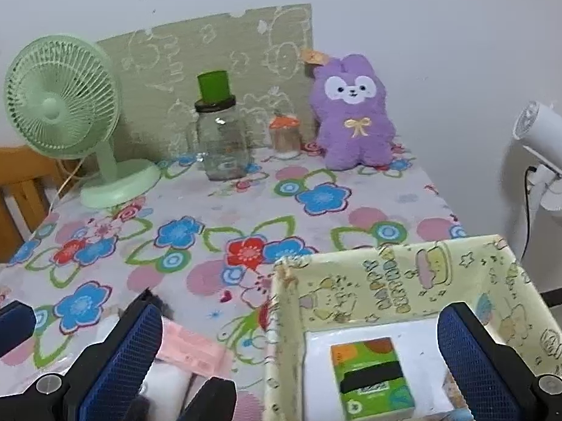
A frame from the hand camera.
If the true camera distance of the green packet at (374, 392) were mistakenly recorded as the distance of the purple plush, would the recorded value for the purple plush be too low or too high? too low
In pixel coordinates where y counts downward from the top row, which of the purple plush or the green packet at (374, 392) has the smaller y value? the purple plush
Rotate this image 180 degrees: would the green packet at (374, 392) then appear higher than the purple plush? yes
